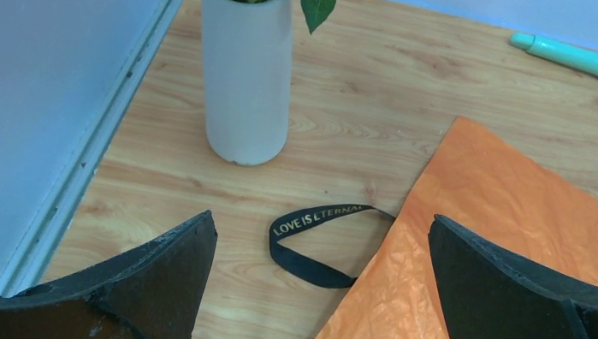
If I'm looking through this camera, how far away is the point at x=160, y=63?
53.8 cm

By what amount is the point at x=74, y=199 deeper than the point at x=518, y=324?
35.0 cm

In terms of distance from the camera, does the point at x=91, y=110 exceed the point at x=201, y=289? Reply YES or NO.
YES

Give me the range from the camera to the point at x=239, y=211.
43.3 cm

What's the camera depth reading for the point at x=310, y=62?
57.4 cm

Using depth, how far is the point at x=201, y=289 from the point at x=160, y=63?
47.6 cm

